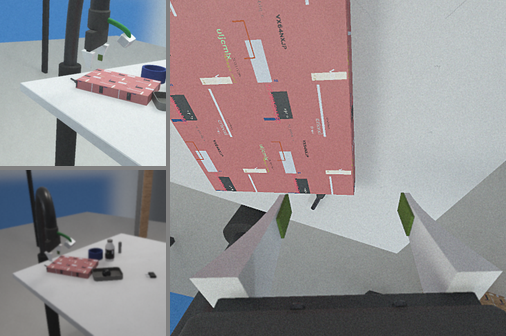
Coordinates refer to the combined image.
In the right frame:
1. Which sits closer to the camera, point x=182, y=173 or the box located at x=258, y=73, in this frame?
The box located at x=258, y=73.
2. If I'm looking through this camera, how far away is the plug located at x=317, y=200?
Approx. 246 mm.
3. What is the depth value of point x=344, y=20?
Approx. 107 mm.
